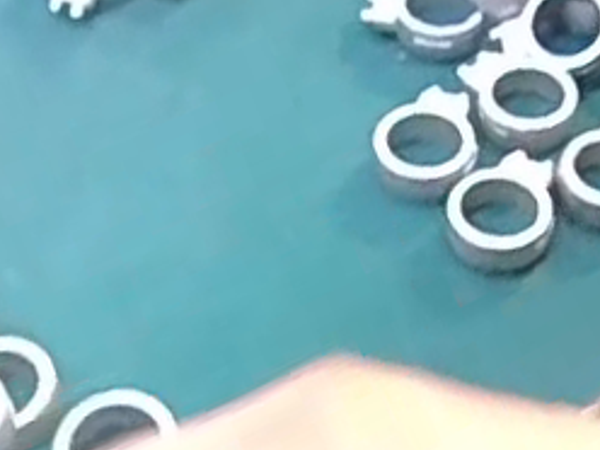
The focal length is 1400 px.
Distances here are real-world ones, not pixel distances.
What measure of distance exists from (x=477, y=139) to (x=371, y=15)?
5.2 cm

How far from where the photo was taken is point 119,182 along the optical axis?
0.370 metres

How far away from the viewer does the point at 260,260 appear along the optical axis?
13.91 inches

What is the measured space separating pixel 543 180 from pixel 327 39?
0.263ft

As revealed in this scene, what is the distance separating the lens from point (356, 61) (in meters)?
0.384

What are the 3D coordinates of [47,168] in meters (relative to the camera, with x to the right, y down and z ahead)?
(-0.065, -0.015, 0.373)

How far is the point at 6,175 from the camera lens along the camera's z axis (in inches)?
14.66

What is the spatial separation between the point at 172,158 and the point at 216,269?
0.123ft

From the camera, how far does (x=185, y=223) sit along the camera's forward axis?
0.361 metres

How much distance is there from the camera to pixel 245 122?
37.8cm

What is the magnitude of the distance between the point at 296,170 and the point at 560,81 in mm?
73

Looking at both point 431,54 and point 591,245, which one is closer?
point 591,245

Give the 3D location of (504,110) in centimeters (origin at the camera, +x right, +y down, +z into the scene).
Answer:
(5.3, -3.0, 36.1)

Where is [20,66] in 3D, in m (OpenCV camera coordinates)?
(-0.076, -0.043, 0.396)

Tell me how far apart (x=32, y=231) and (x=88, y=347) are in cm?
3.8

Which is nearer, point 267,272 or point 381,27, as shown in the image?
point 267,272

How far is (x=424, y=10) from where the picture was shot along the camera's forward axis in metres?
0.388

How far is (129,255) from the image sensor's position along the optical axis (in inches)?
13.98

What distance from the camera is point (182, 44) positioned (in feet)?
1.296

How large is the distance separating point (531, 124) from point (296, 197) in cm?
6.3
